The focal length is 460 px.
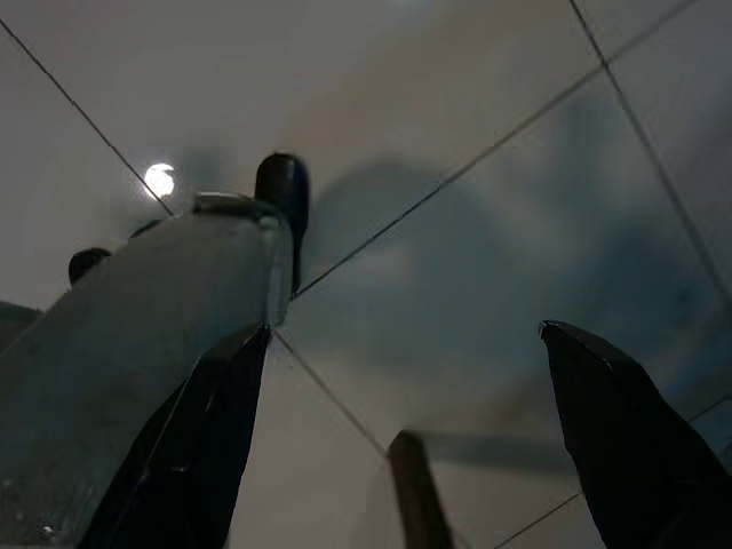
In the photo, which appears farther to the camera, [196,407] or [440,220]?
[440,220]

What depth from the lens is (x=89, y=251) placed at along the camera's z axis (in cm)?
54.4

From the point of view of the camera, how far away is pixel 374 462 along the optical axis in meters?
0.68

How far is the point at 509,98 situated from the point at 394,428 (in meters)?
0.47

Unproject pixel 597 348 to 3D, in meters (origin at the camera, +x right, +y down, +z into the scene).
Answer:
(0.046, 0.016, 0.094)

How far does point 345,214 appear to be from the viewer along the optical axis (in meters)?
0.58

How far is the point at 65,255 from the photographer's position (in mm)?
561

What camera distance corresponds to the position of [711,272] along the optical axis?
26.35 inches

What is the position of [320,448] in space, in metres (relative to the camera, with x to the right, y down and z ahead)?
(-0.070, 0.257, 0.666)

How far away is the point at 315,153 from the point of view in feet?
1.82

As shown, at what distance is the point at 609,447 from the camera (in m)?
0.08

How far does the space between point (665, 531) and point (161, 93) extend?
0.58 metres

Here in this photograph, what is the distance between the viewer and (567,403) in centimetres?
10.2

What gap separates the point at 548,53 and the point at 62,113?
565mm

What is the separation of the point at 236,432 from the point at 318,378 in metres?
0.57

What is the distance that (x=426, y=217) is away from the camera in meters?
0.60

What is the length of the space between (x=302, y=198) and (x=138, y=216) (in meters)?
0.20

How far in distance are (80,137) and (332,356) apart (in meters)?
0.40

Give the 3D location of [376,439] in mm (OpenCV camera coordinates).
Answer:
(11, 244, 667)

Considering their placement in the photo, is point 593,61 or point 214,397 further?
point 593,61

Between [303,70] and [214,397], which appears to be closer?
[214,397]
